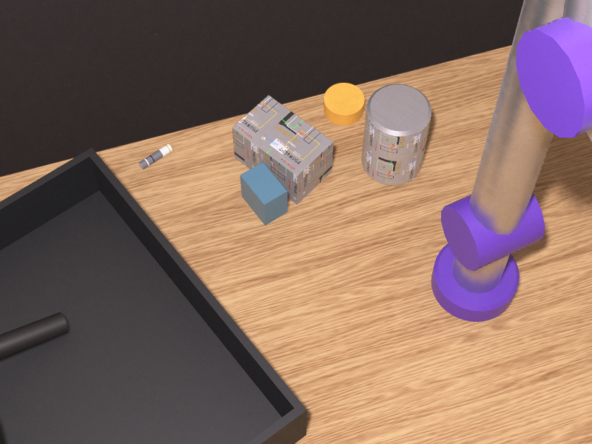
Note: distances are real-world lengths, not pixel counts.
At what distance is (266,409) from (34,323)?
0.882 ft

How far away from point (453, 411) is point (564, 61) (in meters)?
0.58

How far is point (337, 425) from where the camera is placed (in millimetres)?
1123

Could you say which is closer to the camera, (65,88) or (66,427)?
(66,427)

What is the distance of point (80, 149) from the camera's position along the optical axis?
1795 millimetres

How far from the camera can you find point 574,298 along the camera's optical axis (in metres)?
1.20

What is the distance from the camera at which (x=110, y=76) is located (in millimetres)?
1665

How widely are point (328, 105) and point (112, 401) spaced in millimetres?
449

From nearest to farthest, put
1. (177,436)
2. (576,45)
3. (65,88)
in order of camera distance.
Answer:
(576,45) < (177,436) < (65,88)

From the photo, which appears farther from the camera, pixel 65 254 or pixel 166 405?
pixel 65 254

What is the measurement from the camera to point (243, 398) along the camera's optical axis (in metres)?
1.14

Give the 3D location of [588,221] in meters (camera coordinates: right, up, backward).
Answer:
(0.346, 0.000, -1.252)

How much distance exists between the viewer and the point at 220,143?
130.8 cm

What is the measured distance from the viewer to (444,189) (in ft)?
4.18

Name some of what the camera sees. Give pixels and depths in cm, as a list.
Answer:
- cylinder [343, 103]: 131.3 cm
- can [395, 134]: 118.4 cm

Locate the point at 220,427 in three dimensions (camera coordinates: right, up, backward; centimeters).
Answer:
(-8.0, -21.7, -111.8)

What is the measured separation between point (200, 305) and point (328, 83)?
2.632 feet

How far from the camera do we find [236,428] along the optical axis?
1.12m
